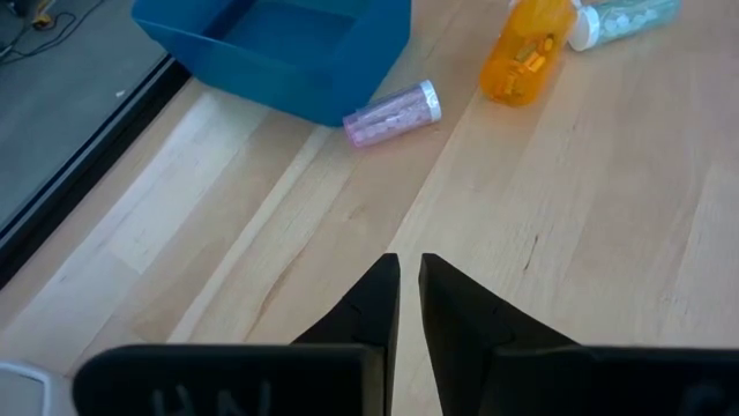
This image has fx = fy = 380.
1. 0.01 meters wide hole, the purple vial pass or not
no
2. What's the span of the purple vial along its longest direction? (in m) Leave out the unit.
0.062
